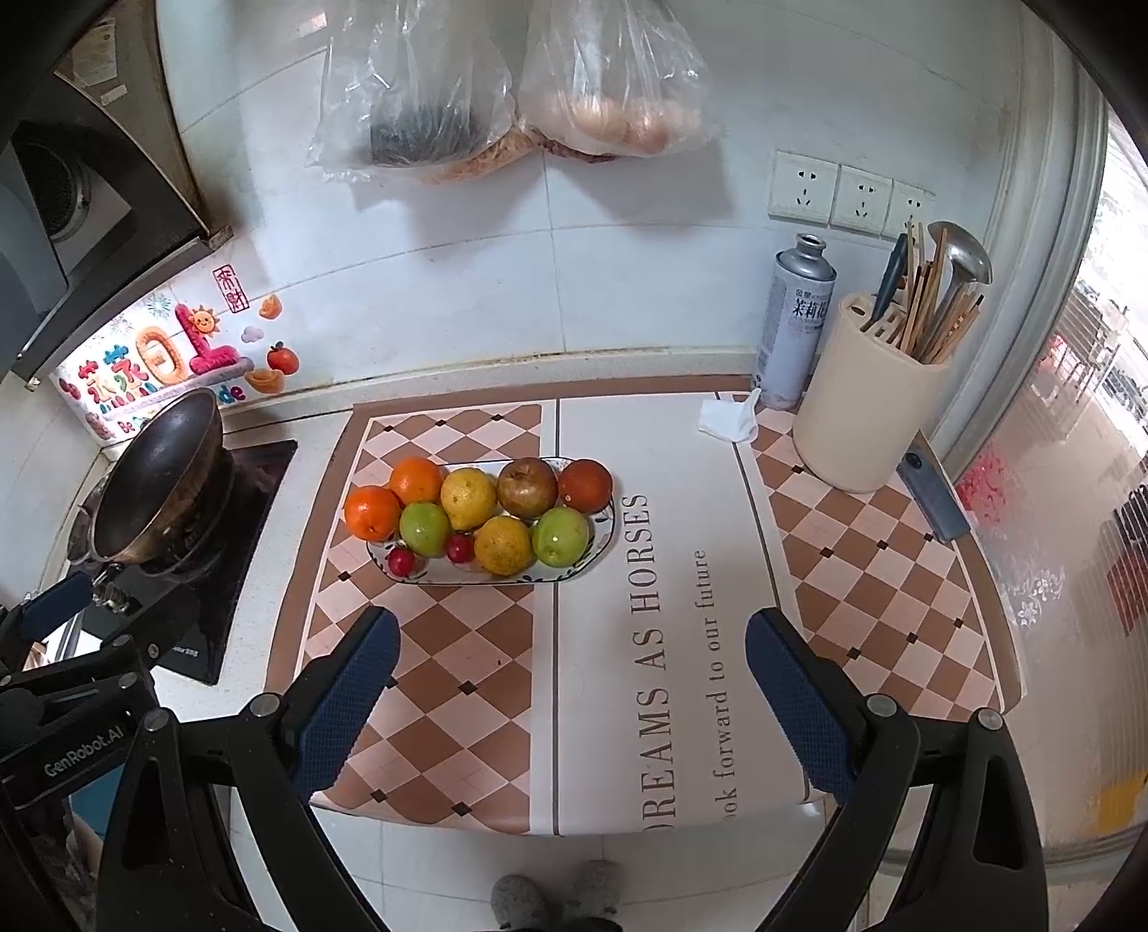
Suppose the image is cut down the middle and the two halves trade places. Would the cream utensil holder at (867,402) then sit in the left-hand half?

Yes.

In an unaltered print of this photo, which half, right or left, should you tell a friend to check for the cream utensil holder at (867,402)?

Right.

